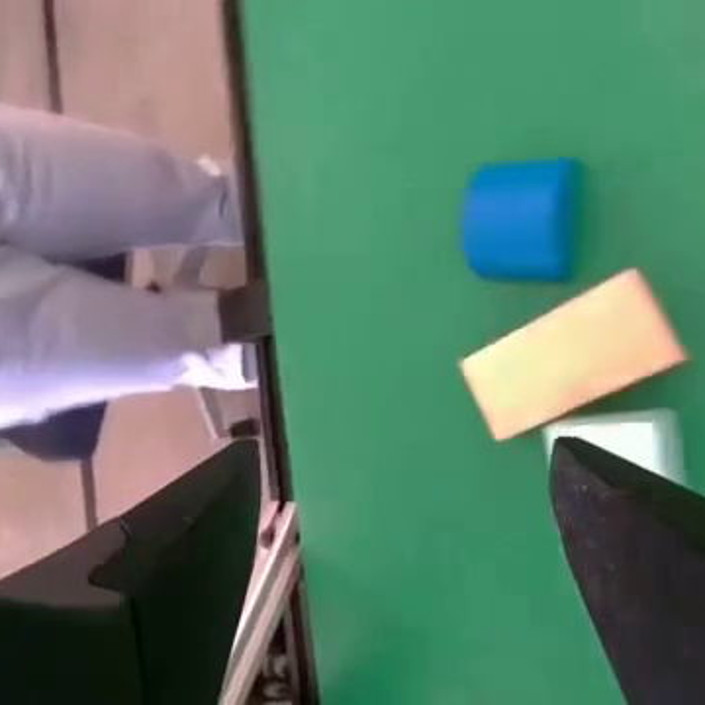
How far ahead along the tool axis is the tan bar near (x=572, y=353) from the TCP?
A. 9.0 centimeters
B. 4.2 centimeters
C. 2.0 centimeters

A

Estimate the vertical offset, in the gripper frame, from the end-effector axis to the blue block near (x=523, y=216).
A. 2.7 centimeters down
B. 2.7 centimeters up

B

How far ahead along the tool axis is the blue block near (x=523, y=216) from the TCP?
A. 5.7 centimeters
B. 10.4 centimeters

B

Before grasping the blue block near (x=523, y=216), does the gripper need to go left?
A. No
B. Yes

A

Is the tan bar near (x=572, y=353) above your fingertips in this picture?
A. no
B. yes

B

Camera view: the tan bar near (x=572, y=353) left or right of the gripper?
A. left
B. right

B

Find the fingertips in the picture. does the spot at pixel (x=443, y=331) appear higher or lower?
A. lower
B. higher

B

